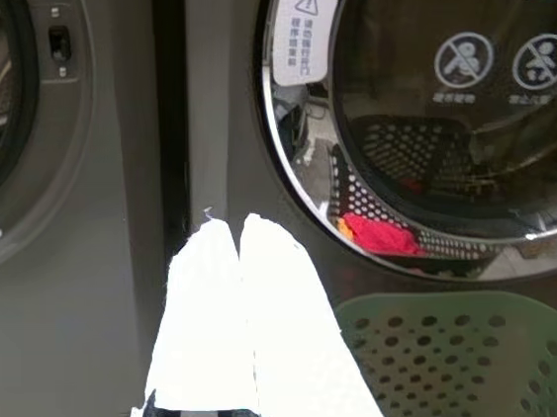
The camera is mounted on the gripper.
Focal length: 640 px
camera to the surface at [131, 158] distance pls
69.1 centimetres
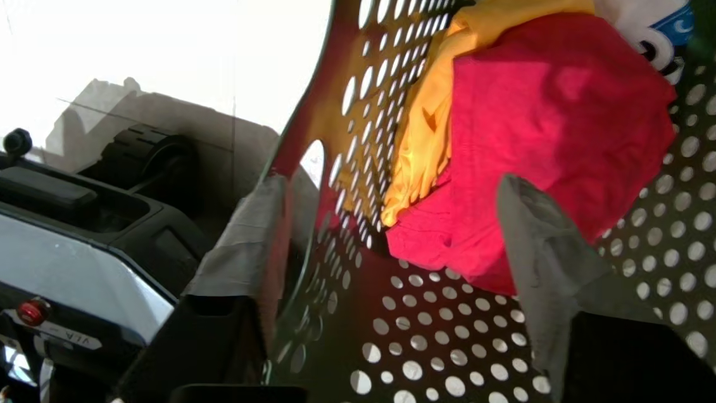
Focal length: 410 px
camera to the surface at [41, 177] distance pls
41.2 centimetres
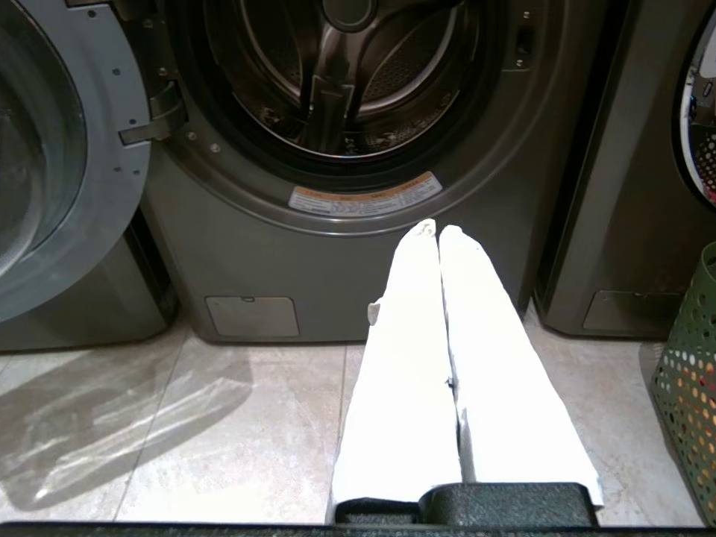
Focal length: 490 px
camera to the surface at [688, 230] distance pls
74.6 centimetres
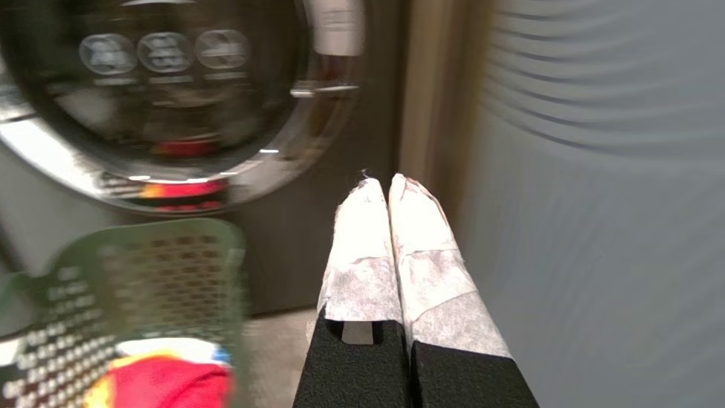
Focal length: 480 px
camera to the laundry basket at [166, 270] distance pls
77.5 centimetres
